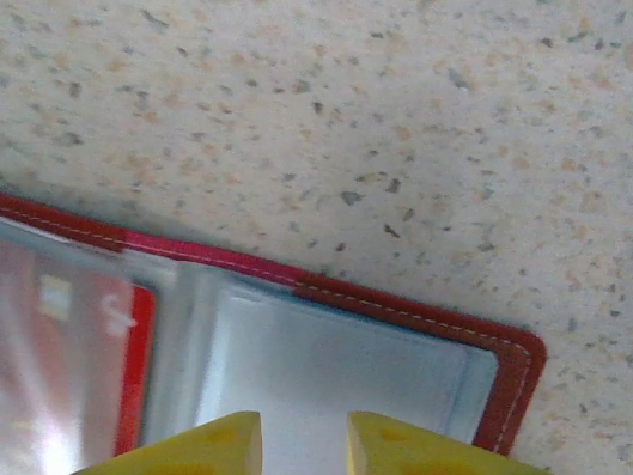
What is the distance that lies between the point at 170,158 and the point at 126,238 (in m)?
0.023

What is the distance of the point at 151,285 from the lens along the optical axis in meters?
0.115

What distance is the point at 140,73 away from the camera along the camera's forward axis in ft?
0.358

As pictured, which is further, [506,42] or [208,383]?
[208,383]

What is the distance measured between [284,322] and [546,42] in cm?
8.2

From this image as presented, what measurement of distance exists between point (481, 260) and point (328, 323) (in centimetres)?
3.8

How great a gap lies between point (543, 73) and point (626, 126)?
0.064 feet

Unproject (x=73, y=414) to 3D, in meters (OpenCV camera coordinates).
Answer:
(-0.066, 0.048, 0.122)

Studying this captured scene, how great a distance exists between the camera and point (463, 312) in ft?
0.357

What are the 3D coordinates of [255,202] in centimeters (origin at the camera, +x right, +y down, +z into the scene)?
(-1.5, -0.8, 11.1)

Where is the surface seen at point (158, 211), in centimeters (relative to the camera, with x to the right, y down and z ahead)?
(-3.9, -0.7, 11.5)

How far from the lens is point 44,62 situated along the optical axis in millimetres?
112

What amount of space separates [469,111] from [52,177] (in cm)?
10.2

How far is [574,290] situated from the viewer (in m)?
0.104

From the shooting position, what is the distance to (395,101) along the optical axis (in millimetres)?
102

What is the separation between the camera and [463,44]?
9.8 centimetres

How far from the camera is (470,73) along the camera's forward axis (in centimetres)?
9.9

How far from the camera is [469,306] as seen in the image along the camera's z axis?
0.108m

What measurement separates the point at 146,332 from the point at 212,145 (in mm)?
49
